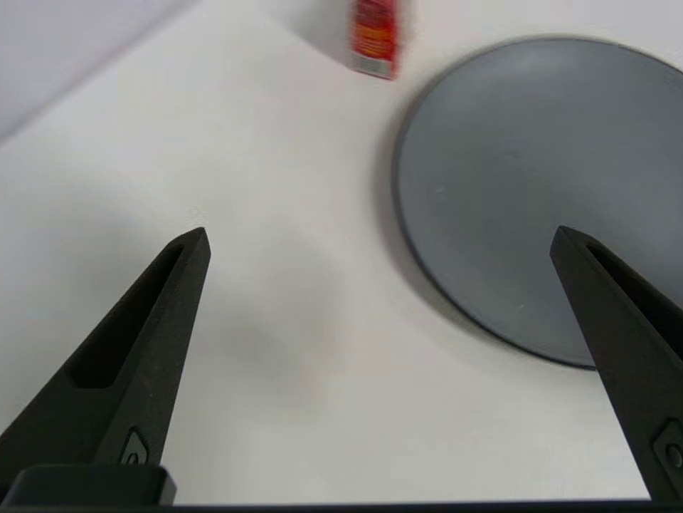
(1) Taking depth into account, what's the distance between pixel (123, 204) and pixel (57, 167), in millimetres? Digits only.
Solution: 65
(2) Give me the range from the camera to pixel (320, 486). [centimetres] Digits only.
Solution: 24.8
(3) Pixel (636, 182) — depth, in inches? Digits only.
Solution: 11.7
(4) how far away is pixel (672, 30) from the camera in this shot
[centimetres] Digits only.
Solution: 35.0
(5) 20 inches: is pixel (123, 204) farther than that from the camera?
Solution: no
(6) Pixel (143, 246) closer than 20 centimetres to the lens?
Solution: no
